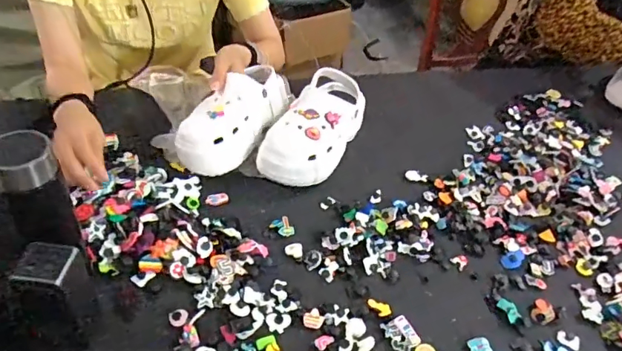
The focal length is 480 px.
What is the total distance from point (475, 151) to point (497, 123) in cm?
11.3

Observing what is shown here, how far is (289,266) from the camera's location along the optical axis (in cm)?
65.9

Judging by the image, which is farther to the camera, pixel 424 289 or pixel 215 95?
pixel 215 95

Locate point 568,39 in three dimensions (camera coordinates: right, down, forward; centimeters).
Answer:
(51.3, -27.1, 96.4)

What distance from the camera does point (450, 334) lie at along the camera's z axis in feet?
2.00

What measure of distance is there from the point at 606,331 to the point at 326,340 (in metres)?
0.37

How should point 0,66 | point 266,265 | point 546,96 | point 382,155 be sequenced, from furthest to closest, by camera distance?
point 0,66
point 546,96
point 382,155
point 266,265

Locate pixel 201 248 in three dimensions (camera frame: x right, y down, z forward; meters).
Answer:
(-0.146, 0.098, 0.647)

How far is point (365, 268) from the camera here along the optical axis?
0.67 m

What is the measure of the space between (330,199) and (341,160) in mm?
75

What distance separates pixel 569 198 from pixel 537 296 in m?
0.22

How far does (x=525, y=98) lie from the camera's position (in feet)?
3.37

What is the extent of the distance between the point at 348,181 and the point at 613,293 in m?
0.41

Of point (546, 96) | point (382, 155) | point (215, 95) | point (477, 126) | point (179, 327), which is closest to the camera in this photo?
point (179, 327)

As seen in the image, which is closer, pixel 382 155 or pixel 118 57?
pixel 382 155

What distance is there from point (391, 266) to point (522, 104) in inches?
21.25

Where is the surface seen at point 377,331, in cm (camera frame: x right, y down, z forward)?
(8.2, 19.2, 59.8)

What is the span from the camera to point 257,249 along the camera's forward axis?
0.66 metres

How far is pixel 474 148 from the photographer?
0.88 m

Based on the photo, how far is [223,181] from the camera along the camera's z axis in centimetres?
75.8

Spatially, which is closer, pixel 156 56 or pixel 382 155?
pixel 382 155

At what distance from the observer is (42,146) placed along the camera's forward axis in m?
0.49

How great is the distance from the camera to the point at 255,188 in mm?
761
